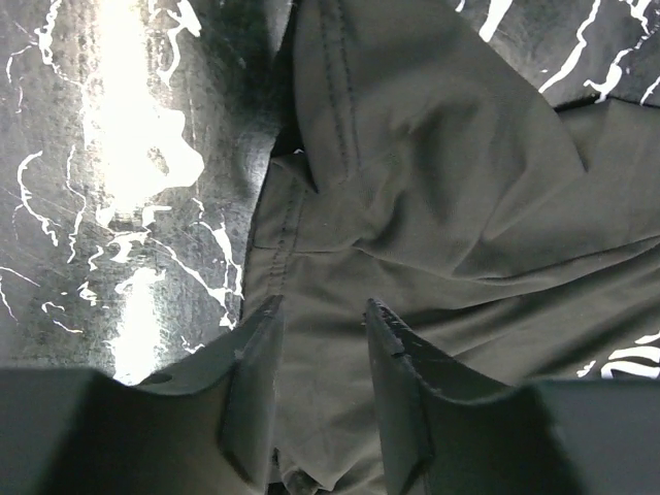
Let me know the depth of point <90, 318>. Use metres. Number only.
0.186
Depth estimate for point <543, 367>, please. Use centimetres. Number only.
31.8
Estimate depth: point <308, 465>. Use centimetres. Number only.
31.3
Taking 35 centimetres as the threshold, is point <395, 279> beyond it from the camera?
No.
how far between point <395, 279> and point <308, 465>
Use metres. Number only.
0.188
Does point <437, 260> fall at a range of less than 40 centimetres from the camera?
Yes.
